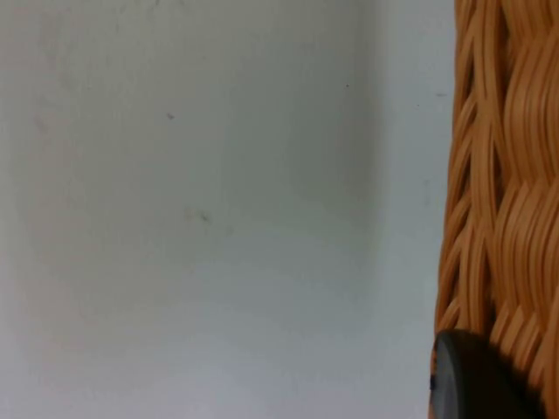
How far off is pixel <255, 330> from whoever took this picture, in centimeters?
~32.8cm
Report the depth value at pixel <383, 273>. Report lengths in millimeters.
~369mm
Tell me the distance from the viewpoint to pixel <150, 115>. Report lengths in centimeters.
~29.2cm
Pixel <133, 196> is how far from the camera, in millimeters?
~290mm
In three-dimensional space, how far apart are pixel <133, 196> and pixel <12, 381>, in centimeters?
~10.9cm
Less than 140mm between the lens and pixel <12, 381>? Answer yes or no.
No
